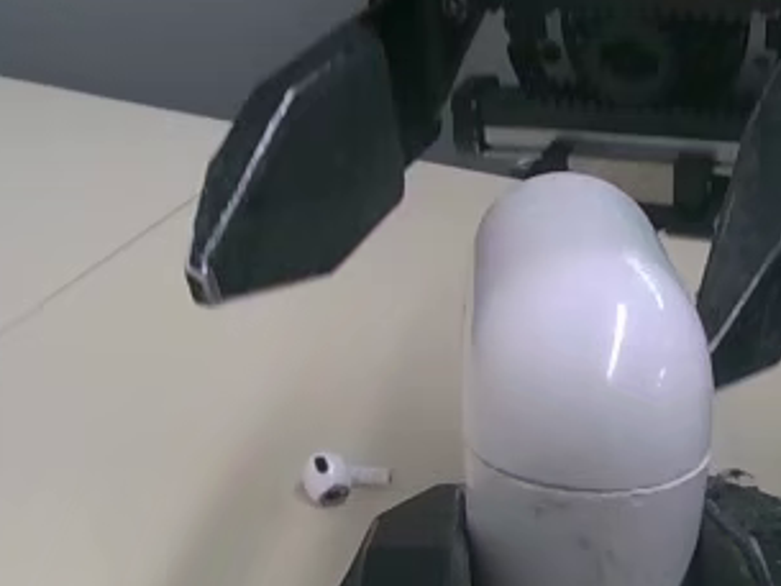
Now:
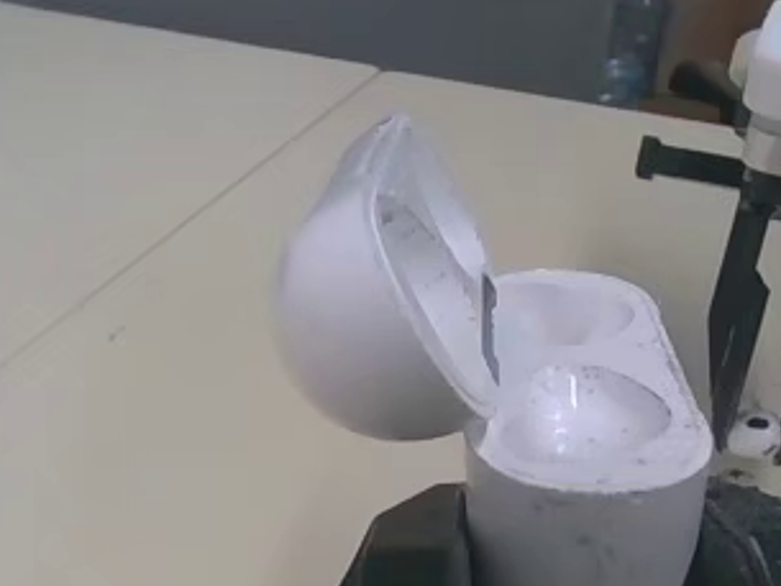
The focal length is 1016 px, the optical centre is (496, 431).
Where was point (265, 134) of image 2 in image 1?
[155, 199]
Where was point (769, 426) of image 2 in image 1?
hidden
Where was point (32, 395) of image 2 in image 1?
out of view
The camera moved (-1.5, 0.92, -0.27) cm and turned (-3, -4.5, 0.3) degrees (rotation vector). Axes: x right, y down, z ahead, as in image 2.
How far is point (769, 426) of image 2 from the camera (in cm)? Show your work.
Match in image 1: hidden, so can't triangulate
Depth by eye ≈ 29.9 cm
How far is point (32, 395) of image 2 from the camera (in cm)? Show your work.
Match in image 1: out of view, so can't triangulate
Depth by eye ≈ 31.6 cm
